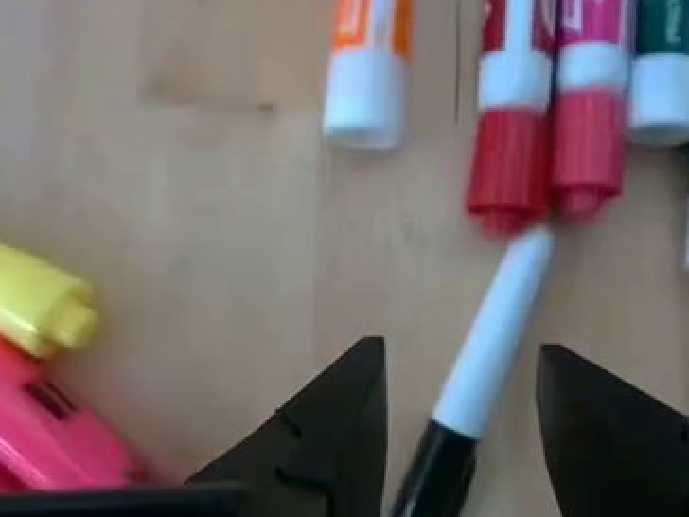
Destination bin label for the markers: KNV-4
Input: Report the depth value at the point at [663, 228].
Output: 150 millimeters.
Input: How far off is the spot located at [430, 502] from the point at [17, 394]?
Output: 93 millimeters.
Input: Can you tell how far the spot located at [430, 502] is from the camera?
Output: 139 millimeters.
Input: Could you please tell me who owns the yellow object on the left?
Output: I can't tell from the photo.
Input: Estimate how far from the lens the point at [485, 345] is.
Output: 143 millimeters.
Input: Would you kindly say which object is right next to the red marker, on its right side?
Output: A pink marker.
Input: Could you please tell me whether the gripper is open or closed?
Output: The gripper is open.
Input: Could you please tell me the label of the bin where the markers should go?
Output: The markers should go in the bin labelled KNV-4.
